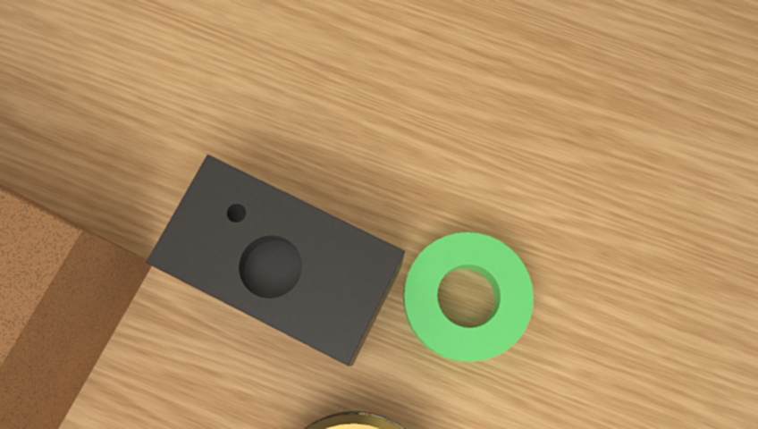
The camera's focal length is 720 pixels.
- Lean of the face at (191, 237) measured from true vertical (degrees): 90 degrees
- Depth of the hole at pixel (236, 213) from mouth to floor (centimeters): 1.1 centimeters
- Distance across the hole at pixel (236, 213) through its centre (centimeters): 0.9 centimeters
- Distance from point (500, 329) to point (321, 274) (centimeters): 9.9 centimeters
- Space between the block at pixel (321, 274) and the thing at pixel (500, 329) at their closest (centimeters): 0.5 centimeters
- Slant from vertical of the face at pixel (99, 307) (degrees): 0 degrees
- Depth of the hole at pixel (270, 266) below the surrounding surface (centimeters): 1.4 centimeters
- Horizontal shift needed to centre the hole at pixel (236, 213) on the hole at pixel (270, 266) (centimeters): 2.9 centimeters
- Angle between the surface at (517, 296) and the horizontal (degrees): 0 degrees
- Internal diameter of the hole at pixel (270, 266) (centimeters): 2.8 centimeters
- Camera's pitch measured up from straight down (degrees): 12 degrees
